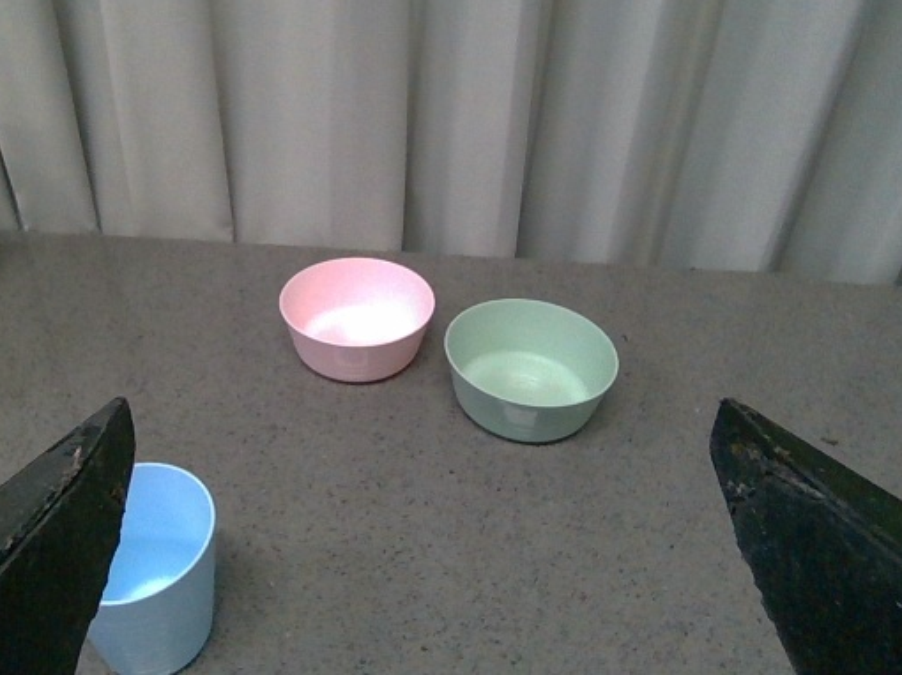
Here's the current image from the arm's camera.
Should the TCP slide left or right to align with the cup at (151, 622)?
Left, as far as I can tell.
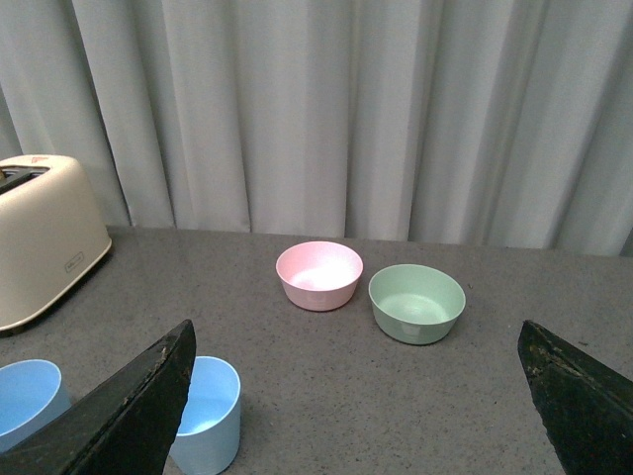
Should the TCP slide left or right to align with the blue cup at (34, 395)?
Left, as far as I can tell.
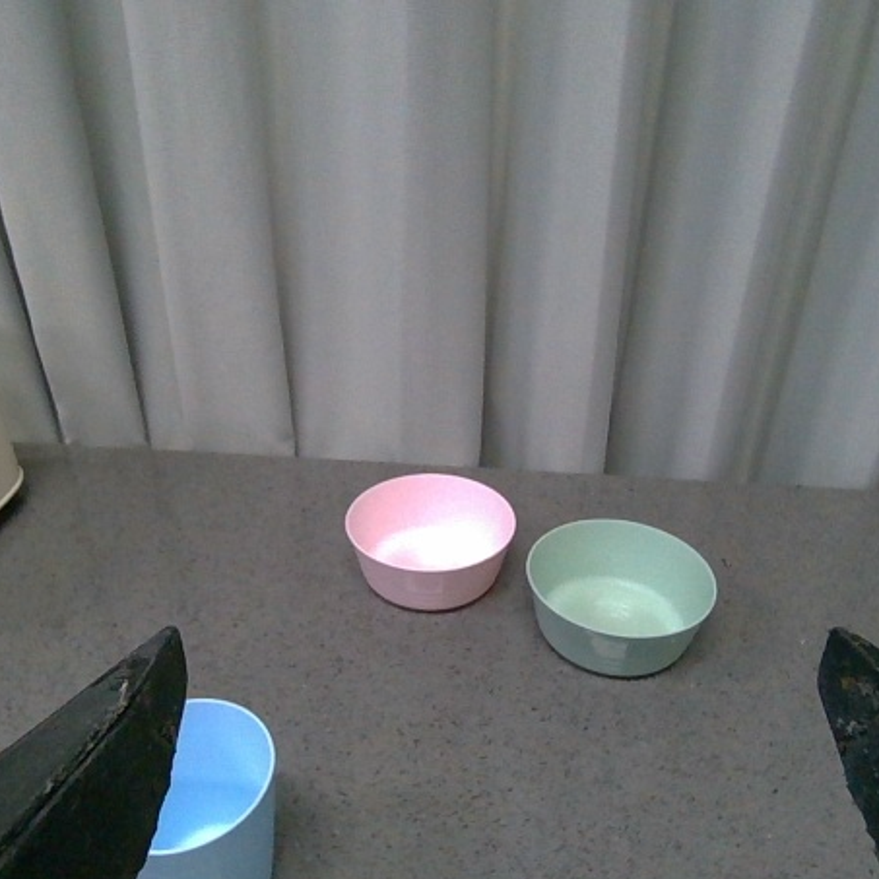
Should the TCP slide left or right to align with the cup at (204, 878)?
Left, as far as I can tell.
